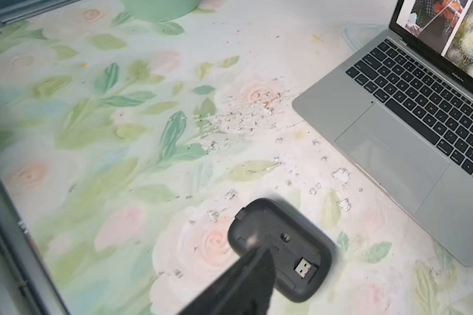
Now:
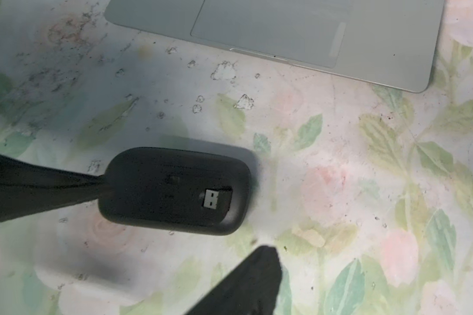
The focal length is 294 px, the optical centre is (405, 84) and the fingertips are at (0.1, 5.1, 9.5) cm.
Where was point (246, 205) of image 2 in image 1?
[318, 286]
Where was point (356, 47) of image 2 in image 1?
[434, 207]
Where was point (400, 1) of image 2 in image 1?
out of view
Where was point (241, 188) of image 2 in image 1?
[323, 272]
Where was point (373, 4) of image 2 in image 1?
[455, 183]
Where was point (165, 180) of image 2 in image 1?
[280, 235]
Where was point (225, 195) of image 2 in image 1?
[312, 270]
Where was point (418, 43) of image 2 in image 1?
out of view
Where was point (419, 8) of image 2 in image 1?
out of view
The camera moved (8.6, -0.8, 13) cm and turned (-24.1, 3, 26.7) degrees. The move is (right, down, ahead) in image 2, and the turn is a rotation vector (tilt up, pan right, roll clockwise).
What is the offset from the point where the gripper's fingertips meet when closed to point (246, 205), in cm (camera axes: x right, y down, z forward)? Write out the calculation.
Match in image 1: (318, 286)
Lens distortion: small
With the camera's turn undone = (318, 286) rotated by (24.1, -3, -26.7) degrees = (377, 159)
Shift in x = 377 - 246 = 131 px
Pixels from centre = 377 - 405 = -28 px
Depth = (focal length × move right - pixels from centre × move ahead) / shift = (294 × 8.6 - (-28) × 13) / 131 = (2528.4 - (-364)) / 131 = 2892.4 / 131 = 22.1 cm
Right of the camera ≈ -12.0 cm
Down from the camera ≈ 8.4 cm
From the fingertips = (right, down, depth) - fingertips = (-12.0, 8.4, 22.1) - (0.1, 5.1, 9.5) = (-12.1, 3.3, 12.6) cm
If I closed now, would that point be between the fingertips? no
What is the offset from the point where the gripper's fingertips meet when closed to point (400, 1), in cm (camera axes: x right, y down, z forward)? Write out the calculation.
Match in image 1: out of view, so can't triangulate
Depth by eye ≈ 28.7 cm
Right of the camera ≈ -0.4 cm
Down from the camera ≈ -7.6 cm
From the fingertips = (right, down, depth) - fingertips = (-0.4, -7.6, 28.7) - (0.1, 5.1, 9.5) = (-0.5, -12.7, 19.2) cm
If I closed now, would that point be between the fingertips? no
